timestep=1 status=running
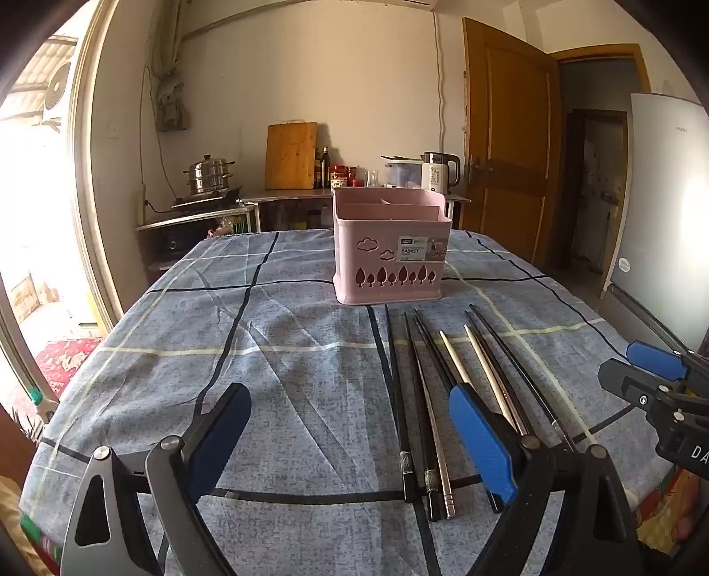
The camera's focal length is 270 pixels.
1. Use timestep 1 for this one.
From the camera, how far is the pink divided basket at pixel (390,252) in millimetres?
327 mm
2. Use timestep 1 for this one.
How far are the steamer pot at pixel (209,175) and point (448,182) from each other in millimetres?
1275 mm
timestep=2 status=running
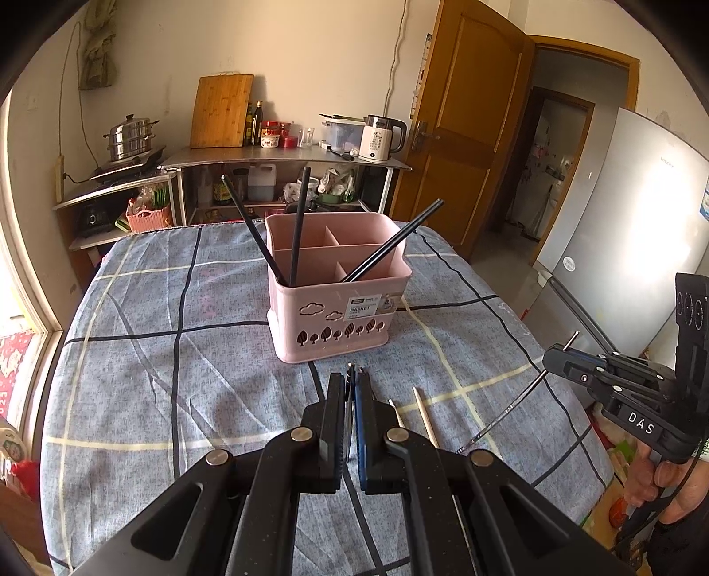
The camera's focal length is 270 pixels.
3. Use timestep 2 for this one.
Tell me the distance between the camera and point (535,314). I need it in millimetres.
920 mm
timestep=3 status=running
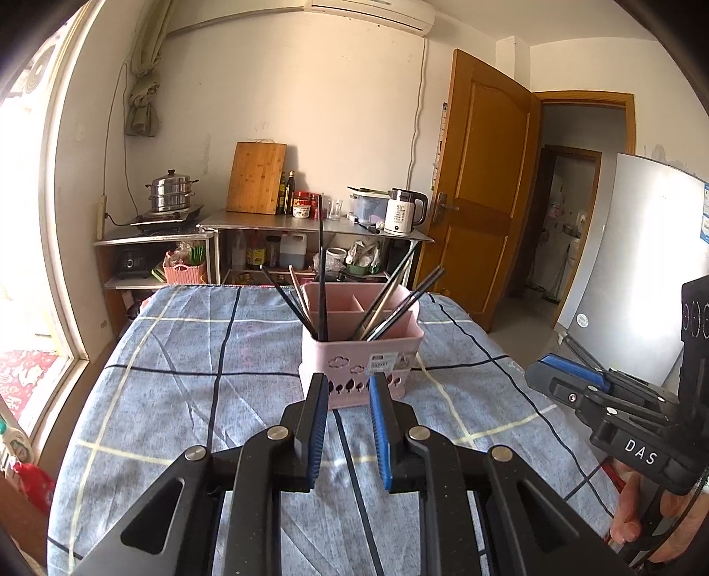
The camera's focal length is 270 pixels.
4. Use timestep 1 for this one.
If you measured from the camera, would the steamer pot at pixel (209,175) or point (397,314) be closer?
point (397,314)
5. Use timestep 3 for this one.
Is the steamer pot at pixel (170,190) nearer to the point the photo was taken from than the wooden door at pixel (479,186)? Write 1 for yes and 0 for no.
1
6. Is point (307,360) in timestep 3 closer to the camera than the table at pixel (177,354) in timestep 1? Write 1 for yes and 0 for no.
0
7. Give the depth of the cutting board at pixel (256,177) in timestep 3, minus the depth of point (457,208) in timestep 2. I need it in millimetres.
-248 mm
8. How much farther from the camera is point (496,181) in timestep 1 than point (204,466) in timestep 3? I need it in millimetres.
1260 mm
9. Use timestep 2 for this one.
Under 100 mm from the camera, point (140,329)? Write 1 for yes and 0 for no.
0
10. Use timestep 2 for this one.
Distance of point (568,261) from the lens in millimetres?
760 mm
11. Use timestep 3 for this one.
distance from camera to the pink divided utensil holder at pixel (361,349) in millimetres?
317 mm
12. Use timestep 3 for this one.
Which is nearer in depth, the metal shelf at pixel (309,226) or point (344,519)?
point (344,519)
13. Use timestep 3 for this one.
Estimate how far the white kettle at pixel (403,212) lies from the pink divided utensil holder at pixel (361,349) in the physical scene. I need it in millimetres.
1142 mm
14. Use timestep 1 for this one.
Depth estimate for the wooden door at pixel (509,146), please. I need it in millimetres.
1204 mm
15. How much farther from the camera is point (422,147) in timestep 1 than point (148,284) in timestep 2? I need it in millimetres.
1162 mm
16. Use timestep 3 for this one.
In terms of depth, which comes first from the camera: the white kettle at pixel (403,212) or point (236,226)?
point (236,226)
